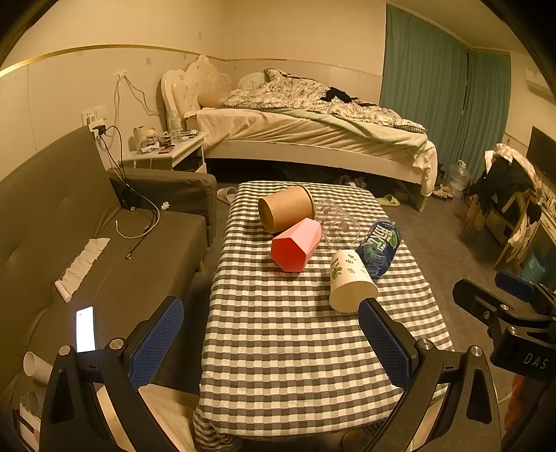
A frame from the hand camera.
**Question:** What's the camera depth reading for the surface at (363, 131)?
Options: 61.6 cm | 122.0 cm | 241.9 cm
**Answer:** 122.0 cm

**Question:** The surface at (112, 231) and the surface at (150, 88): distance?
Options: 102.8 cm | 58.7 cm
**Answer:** 102.8 cm

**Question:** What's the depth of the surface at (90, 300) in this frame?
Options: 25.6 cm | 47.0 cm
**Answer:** 47.0 cm

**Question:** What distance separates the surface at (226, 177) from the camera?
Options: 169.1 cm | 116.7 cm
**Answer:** 169.1 cm

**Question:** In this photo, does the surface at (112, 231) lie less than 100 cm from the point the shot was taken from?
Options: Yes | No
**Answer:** Yes

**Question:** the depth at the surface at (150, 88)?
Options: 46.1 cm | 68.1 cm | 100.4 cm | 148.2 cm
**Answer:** 100.4 cm

